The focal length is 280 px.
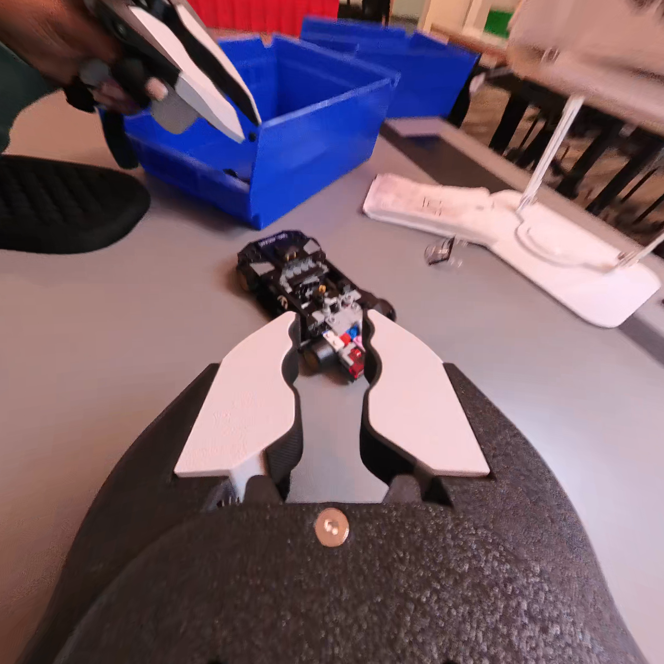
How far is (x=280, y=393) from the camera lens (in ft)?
0.269

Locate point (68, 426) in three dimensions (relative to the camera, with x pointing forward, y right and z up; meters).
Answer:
(0.169, -0.160, -0.057)

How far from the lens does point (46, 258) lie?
0.242m

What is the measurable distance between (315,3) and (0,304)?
80.0 centimetres

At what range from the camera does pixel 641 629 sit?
14.8 centimetres

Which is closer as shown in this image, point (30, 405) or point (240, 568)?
point (240, 568)

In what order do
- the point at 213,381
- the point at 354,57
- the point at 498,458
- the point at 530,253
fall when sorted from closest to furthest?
the point at 498,458 < the point at 213,381 < the point at 530,253 < the point at 354,57

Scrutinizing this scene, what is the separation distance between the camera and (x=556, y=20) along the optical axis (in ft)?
0.787

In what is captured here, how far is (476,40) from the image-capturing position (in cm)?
147.4

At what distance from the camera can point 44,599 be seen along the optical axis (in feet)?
0.417

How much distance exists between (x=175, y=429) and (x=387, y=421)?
0.180ft

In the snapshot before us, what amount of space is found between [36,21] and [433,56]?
565 millimetres

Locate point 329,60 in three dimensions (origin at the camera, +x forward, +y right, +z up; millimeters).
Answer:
(395, -4, 386)

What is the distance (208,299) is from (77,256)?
0.421 feet

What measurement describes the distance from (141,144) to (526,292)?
1.403ft

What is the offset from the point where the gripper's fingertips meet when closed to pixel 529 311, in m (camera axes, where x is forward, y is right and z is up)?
(0.139, 0.201, 0.013)

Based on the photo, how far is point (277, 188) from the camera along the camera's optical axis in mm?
282

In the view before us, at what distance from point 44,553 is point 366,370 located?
0.182m

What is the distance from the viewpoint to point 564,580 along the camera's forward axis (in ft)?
0.153

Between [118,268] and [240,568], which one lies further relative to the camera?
[118,268]

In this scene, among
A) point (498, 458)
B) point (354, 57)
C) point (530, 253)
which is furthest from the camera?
point (354, 57)

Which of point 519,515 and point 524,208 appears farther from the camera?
point 524,208

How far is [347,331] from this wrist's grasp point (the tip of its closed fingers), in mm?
67

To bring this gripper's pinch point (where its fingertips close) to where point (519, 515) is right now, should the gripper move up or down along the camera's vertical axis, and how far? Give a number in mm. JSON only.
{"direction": "down", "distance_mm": 44}

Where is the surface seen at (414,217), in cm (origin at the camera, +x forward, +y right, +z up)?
(33.4, 9.9, 13.7)

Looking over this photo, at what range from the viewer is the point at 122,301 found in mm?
227

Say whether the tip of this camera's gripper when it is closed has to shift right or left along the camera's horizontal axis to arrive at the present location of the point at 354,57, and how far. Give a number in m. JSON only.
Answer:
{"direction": "right", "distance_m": 0.037}
